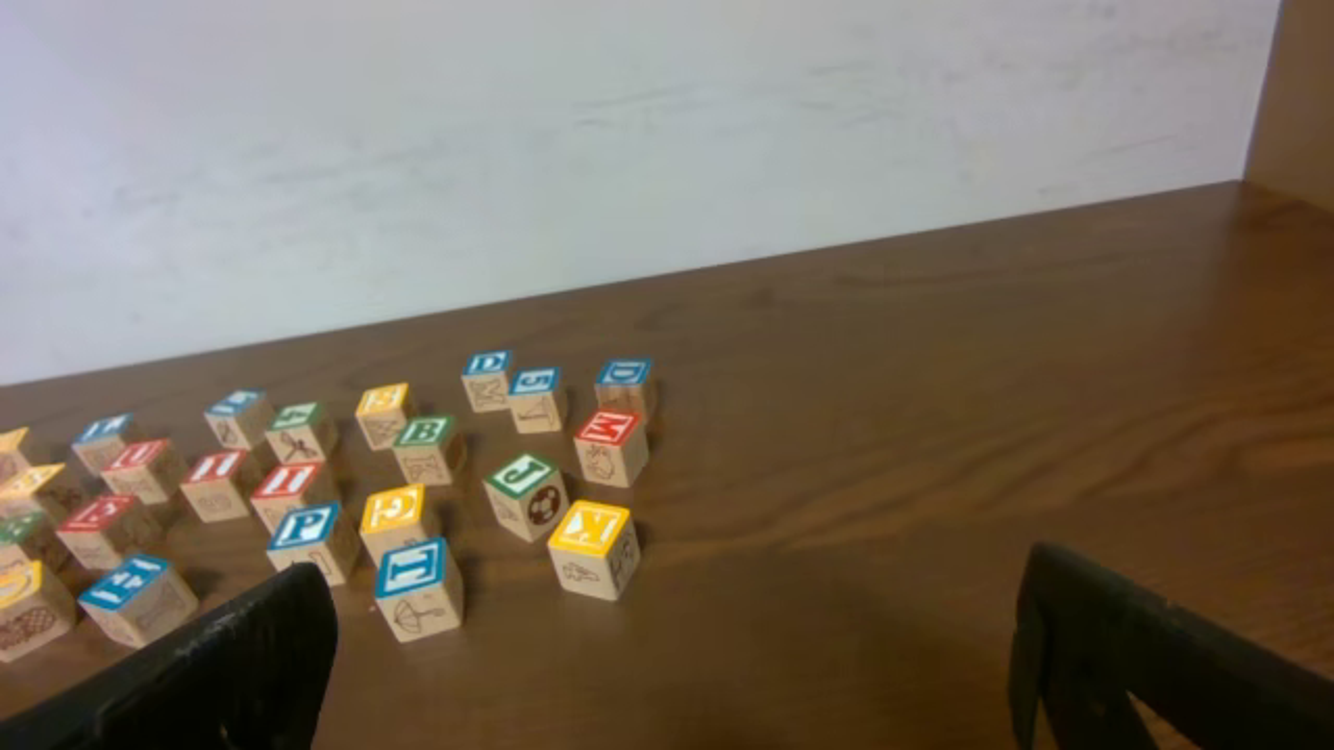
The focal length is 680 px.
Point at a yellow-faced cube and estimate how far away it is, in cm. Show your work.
Position in the image: (38, 613)
Opposite edges: (38, 563), (38, 646)
Apparent size = 646 - 563 = 83 px
True size ≈ 4.1 cm
Depth = focal length × true size / apparent size = 680 × 4.1 / 83 = 33.6 cm
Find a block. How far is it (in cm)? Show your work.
Position in the image: (595, 542)
Opposite edges: (584, 594), (604, 505)
Apparent size = √((604 - 584)² + (594 - 505)²) = 91 px
True size ≈ 4.1 cm
Depth = focal length × true size / apparent size = 680 × 4.1 / 91 = 30.6 cm
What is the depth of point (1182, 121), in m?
0.581
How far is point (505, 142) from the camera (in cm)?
55.6
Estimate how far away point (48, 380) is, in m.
0.632
